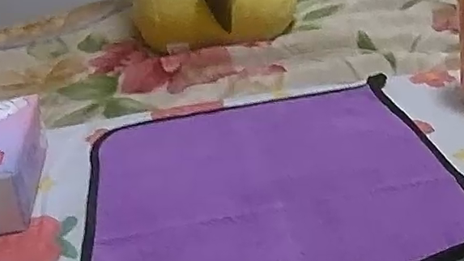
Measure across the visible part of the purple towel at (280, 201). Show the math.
Real span ≈ 29.2 cm
Opposite edges: (86, 237), (455, 170)
Span in the image = √((455 - 86)² + (237 - 170)²) = 375 px
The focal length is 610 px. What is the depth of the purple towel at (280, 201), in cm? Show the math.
Depth = focal length · real span / span in the image = 610 · 29.2 / 375 = 47.5 cm
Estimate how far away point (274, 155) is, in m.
0.508
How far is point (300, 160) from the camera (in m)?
0.500
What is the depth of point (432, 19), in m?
0.829
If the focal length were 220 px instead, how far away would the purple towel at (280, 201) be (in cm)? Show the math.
Depth = focal length · real span / span in the image = 220 · 29.2 / 375 = 17.1 cm
